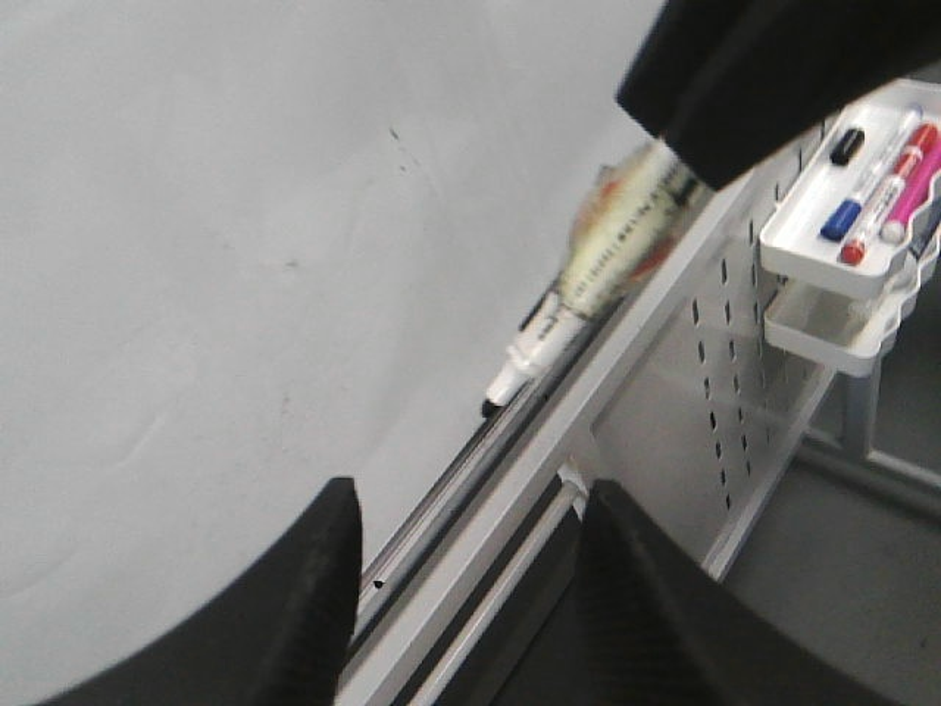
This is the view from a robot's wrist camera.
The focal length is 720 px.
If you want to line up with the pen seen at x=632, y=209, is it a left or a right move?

right

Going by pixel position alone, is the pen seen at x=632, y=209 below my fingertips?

no

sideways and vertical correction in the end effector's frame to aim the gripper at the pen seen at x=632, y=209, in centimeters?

4.2 cm right and 3.5 cm up

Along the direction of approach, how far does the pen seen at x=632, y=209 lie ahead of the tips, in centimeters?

8.1 cm

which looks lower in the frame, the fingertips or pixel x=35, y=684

pixel x=35, y=684

